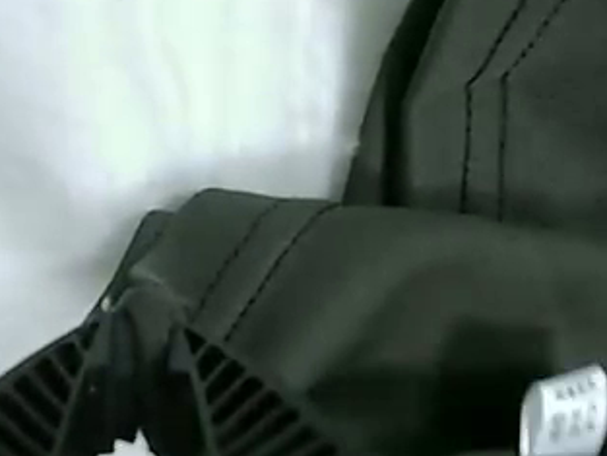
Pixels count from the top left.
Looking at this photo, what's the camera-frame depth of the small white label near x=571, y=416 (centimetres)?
15.6
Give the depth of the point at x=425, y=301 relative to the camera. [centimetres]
14.9
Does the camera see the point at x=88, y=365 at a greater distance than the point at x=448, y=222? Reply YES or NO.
NO
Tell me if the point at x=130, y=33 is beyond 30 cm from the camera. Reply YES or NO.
NO
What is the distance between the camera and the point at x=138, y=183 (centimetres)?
14.7
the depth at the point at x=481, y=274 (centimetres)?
14.9
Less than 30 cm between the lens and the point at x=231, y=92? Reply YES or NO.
YES
